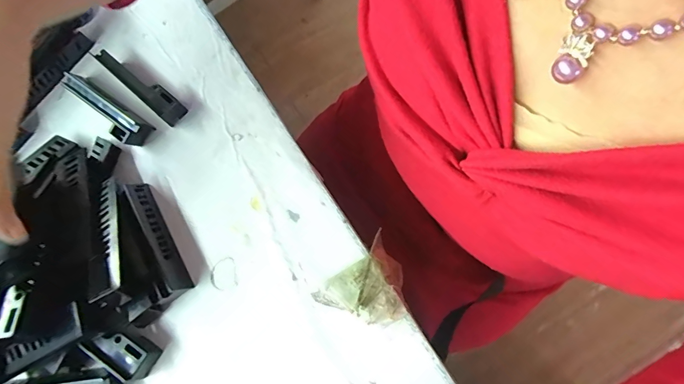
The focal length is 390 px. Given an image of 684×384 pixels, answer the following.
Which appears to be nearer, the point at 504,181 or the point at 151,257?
the point at 504,181

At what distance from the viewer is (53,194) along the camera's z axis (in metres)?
0.295

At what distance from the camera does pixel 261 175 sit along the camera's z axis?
1.021 ft

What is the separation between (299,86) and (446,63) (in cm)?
105.0

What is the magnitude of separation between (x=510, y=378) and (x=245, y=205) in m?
0.873

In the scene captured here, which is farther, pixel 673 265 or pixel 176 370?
pixel 176 370

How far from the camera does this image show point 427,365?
0.253 metres

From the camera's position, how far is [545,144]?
0.206 metres

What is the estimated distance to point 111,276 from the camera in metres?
0.263

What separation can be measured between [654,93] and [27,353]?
1.233 feet

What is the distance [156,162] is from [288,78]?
947 mm

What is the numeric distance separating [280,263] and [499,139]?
0.172 meters

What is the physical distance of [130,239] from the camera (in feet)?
0.928

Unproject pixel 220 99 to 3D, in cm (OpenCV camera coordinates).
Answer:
(-10.6, -8.1, 34.0)

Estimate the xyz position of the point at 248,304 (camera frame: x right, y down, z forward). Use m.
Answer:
(-0.067, 0.081, 0.281)

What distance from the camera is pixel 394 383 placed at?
0.252 meters

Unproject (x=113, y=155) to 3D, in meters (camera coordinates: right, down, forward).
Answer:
(-0.191, -0.031, 0.331)

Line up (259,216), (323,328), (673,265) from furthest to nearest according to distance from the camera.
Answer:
(259,216) > (323,328) > (673,265)

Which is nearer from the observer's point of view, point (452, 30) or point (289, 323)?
point (452, 30)

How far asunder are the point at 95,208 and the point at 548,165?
11.95 inches

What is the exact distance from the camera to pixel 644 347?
2.796ft

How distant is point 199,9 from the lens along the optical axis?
377 mm

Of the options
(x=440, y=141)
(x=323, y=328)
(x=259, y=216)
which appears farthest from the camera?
(x=259, y=216)
